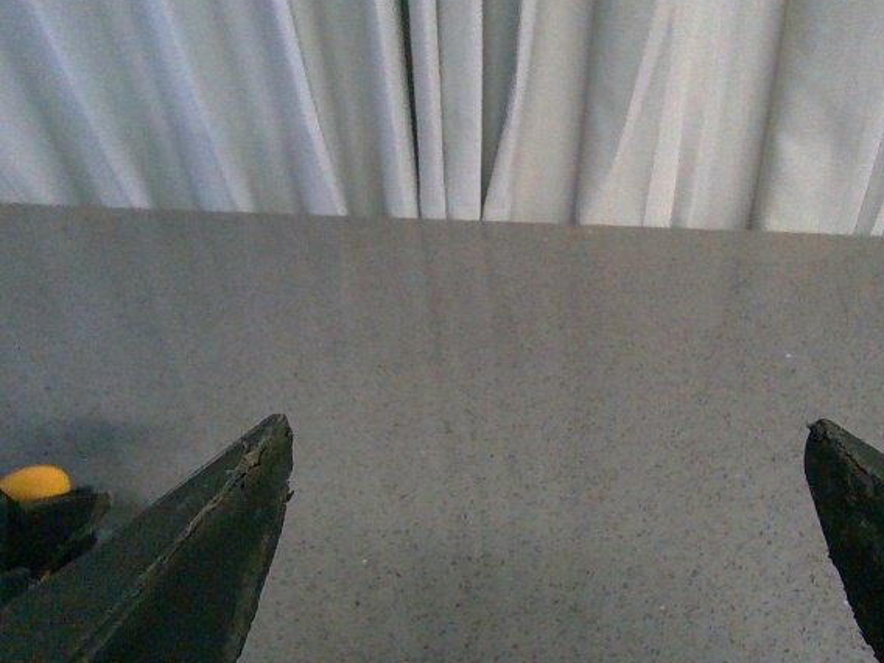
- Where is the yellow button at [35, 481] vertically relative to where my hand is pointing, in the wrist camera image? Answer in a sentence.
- In gripper coordinates, the vertical delta from the gripper's pointing axis to the yellow button at [35, 481] is 16.7 centimeters down.
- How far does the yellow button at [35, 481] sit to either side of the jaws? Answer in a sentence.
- Seen from the wrist camera, the yellow button at [35, 481] is offset from the fingertips by 24.3 centimeters left.
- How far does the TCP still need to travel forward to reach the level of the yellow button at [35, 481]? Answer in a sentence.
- In the pointing direction, the distance still to close between the jaws and the yellow button at [35, 481] is 14.5 centimeters.
